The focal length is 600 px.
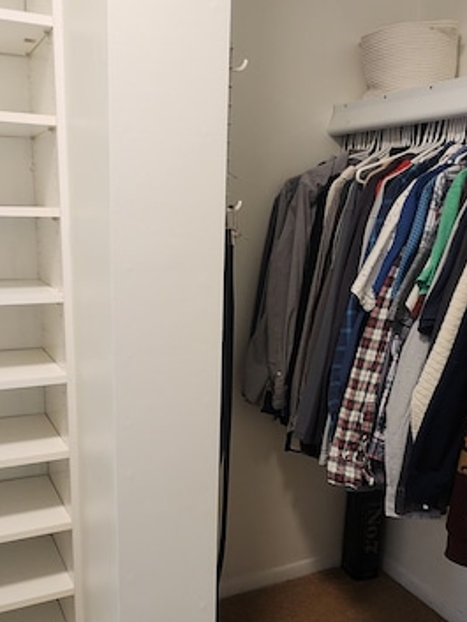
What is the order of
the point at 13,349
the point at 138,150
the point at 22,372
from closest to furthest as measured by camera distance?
the point at 138,150, the point at 22,372, the point at 13,349

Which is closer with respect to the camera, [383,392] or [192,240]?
[192,240]

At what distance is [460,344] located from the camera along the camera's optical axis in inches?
53.2

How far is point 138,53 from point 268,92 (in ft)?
3.40

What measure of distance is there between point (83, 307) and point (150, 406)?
30 centimetres

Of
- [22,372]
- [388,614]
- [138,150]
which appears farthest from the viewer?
[388,614]

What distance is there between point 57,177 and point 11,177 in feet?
1.12

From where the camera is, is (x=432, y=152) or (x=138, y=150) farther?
(x=432, y=152)

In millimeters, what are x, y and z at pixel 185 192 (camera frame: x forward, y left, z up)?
(1165, 97, 218)

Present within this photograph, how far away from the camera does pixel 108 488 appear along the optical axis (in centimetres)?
122

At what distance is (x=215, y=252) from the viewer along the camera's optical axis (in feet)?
4.01

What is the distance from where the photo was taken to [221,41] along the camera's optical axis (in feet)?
3.83

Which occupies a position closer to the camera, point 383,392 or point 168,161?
point 168,161

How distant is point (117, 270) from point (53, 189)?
45 cm

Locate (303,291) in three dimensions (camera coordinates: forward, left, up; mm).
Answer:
(1923, -211, 51)

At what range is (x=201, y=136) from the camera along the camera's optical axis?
1.17 m

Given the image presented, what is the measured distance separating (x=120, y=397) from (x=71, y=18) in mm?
792

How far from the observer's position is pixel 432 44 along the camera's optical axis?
1.96 meters

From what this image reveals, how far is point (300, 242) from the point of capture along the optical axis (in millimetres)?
1899

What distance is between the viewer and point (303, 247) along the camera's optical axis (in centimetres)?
190

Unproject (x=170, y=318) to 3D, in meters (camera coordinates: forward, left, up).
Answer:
(1.18, 0.13, -0.02)

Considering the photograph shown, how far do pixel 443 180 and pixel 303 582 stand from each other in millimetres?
1610

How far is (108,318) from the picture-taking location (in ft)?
3.75
